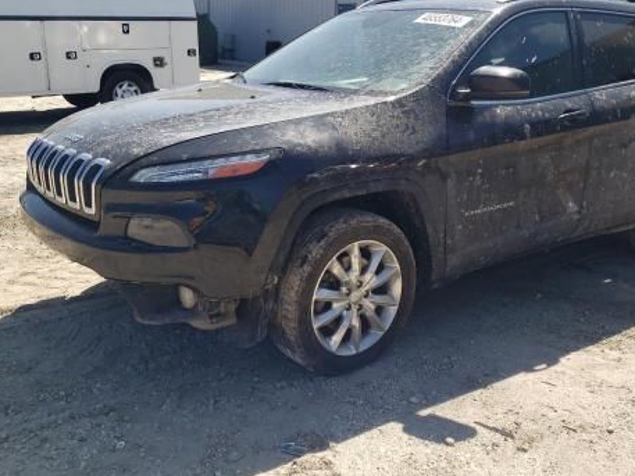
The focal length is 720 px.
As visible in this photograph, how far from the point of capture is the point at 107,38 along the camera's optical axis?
1188 centimetres

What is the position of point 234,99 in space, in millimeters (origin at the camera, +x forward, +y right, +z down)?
(3755, -432, -722)

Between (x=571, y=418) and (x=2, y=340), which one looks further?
(x=2, y=340)

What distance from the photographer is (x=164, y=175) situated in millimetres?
3029

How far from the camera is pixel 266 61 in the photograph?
4.80 m

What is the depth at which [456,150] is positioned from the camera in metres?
3.63

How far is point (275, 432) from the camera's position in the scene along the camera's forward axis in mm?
3075

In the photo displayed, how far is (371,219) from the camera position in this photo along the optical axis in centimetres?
342

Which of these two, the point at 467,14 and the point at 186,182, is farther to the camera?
the point at 467,14

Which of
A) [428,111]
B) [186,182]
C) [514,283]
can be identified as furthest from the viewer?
[514,283]

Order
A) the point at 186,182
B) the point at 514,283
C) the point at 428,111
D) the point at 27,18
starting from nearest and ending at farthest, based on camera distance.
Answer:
the point at 186,182 < the point at 428,111 < the point at 514,283 < the point at 27,18

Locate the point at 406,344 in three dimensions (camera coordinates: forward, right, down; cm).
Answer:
(389, 48, 58)

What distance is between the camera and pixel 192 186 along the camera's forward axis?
9.85 feet

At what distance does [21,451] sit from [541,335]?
273 cm

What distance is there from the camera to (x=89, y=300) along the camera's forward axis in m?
4.41

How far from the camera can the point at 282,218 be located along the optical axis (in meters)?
3.13

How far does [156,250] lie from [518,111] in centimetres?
212

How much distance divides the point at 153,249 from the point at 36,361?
43.8 inches

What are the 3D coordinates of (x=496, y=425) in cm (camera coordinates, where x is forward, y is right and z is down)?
(314, 79, 83)

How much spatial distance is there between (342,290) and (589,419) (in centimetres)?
127

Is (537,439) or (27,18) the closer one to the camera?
(537,439)

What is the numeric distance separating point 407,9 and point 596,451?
2789 millimetres

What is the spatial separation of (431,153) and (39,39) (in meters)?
9.53
